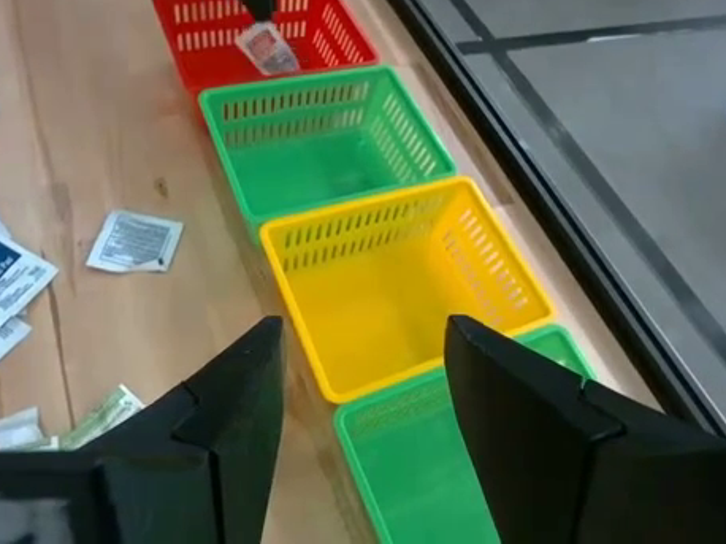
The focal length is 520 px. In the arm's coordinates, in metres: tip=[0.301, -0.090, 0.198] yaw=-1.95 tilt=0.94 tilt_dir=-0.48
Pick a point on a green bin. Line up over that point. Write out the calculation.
Green bin: at (397, 425)
Going straight down, the gripper lands at: (298, 495)
Error right in the image ~ 0.059 m
Error up in the image ~ 0.039 m
Image right, in the arm's axes = (cos(yaw), sin(yaw)) = (cos(-1.95), sin(-1.95)) = (-0.370, -0.929)
Image up, in the arm's axes = (-sin(yaw), cos(yaw)) = (0.929, -0.370)
Move = error right * image right + error up * image up = 0.059 * (-0.370, -0.929) + 0.039 * (0.929, -0.370) = (0.014, -0.069) m
Target = tip + move = (0.301, -0.090) + (0.014, -0.069) = (0.315, -0.159) m
Length of the move = sqrt(0.014**2 + (-0.069)**2) = 0.070 m
Already lined up (within 0.02 m)? 0.070 >= 0.02, so no
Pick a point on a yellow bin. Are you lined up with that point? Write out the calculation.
Yellow bin: at (397, 259)
Going straight down, the gripper lands at: (298, 495)
Error right in the image ~ 0.066 m
Error up in the image ~ 0.158 m
Image right, in the arm's axes = (cos(yaw), sin(yaw)) = (cos(-1.95), sin(-1.95)) = (-0.370, -0.929)
Image up, in the arm's axes = (-sin(yaw), cos(yaw)) = (0.929, -0.370)
Move = error right * image right + error up * image up = 0.066 * (-0.370, -0.929) + 0.158 * (0.929, -0.370) = (0.122, -0.120) m
Target = tip + move = (0.301, -0.090) + (0.122, -0.120) = (0.423, -0.210) m
Length of the move = sqrt(0.122**2 + (-0.120)**2) = 0.171 m
Lined up (within 0.02 m)? 0.171 >= 0.02, so no
